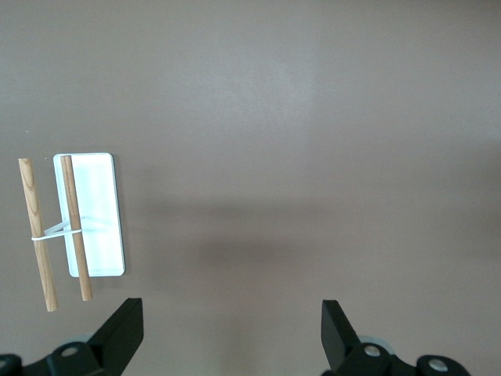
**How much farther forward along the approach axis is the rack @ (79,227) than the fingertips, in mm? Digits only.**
319

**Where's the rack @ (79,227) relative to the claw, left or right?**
left

